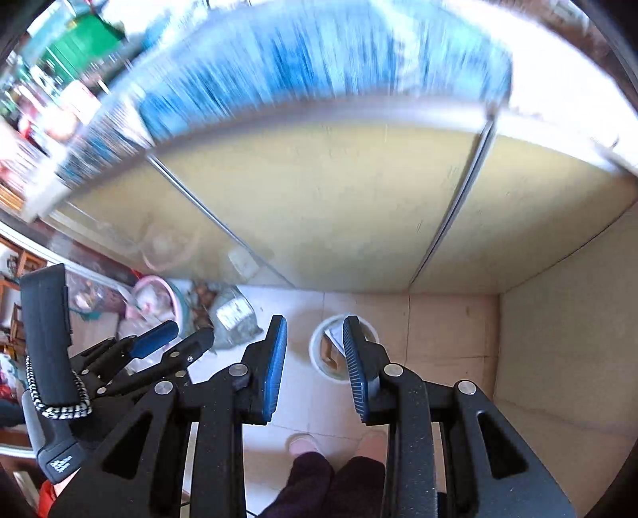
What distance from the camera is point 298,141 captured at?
175 mm

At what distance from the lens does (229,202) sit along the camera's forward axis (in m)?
0.279

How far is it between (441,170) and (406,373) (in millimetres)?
182

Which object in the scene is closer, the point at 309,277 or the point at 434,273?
the point at 434,273

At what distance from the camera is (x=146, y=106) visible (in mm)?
111

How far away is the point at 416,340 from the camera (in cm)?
69.0

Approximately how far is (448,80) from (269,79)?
0.297ft

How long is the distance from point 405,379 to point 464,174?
0.636 ft

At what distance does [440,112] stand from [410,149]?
5.8 cm

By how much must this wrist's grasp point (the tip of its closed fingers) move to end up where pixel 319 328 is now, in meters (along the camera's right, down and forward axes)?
(0.019, 0.134, 0.495)

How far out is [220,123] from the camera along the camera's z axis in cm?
13.1

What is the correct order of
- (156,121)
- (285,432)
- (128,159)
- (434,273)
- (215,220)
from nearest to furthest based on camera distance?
(156,121) < (128,159) < (215,220) < (434,273) < (285,432)

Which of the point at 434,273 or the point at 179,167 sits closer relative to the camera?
the point at 179,167

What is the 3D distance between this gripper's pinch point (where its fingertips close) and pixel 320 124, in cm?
13.1

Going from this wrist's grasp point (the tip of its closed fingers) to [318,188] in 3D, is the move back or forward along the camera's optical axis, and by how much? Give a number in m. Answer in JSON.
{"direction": "forward", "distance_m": 0.110}

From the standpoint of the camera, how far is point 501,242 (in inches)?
11.44

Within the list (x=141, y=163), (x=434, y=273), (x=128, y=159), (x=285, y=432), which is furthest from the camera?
(x=285, y=432)

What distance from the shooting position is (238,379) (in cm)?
7.2

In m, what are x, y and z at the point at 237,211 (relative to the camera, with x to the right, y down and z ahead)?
(-0.096, -0.067, 0.301)

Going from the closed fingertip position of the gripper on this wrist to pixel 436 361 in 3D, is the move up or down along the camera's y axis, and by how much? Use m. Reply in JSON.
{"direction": "down", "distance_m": 0.269}

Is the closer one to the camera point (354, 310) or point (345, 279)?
point (345, 279)

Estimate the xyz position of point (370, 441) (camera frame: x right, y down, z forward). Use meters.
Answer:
(0.190, 0.583, 0.632)

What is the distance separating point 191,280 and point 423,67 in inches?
39.40

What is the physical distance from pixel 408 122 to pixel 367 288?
1.993 ft

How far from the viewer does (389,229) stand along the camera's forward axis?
0.311 metres

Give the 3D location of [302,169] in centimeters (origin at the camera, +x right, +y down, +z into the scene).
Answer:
(-0.9, -8.4, 21.1)

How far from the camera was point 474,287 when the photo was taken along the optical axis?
579 millimetres
